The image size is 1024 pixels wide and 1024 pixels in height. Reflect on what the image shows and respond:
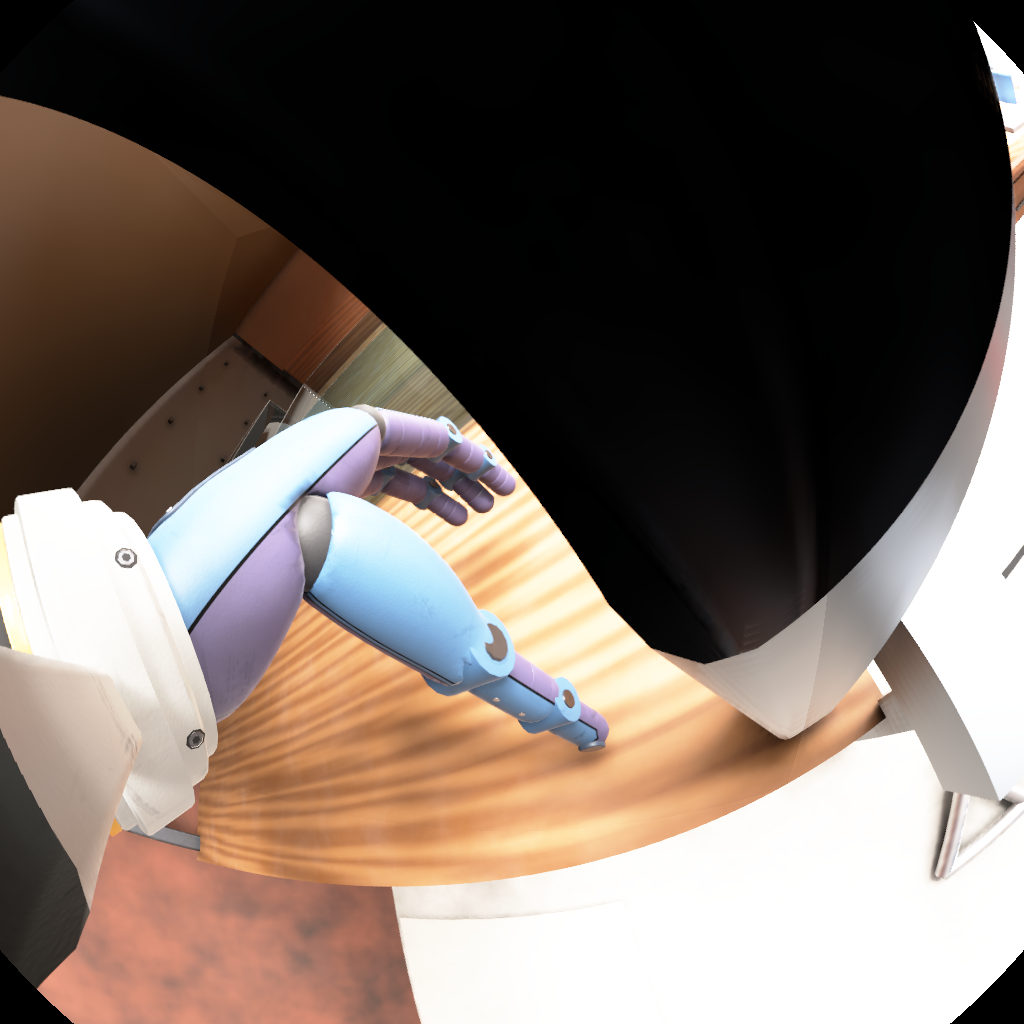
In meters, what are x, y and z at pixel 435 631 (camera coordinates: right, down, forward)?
(-0.018, 0.028, 0.092)

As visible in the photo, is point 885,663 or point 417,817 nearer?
point 885,663

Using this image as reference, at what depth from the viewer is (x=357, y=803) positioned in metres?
0.223

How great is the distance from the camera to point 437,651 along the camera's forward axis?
94 millimetres

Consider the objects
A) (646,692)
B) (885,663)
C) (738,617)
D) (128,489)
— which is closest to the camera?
(885,663)

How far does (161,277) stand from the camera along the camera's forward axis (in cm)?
35.7

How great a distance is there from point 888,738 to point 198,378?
5.459 feet

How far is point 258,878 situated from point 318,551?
867 millimetres

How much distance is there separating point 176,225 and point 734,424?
2.019ft

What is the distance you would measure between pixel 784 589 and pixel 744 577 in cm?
2.2

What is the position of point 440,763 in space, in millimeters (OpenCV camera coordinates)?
(-42, 148, 205)

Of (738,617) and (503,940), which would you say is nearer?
(738,617)

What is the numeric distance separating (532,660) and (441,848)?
0.125 metres

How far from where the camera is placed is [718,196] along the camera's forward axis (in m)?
0.024

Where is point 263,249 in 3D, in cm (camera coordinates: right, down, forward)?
(-61.4, -64.9, 72.4)

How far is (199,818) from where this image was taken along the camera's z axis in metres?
0.374

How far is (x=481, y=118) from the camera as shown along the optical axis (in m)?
0.019

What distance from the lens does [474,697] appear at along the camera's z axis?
0.219m

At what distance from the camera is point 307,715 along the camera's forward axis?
1.044 ft

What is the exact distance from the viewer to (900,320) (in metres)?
0.017

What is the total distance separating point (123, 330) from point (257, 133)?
67.8cm

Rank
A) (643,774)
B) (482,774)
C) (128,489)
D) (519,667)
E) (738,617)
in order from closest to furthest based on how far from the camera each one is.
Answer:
(738,617), (519,667), (643,774), (482,774), (128,489)

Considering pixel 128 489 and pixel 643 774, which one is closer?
pixel 643 774
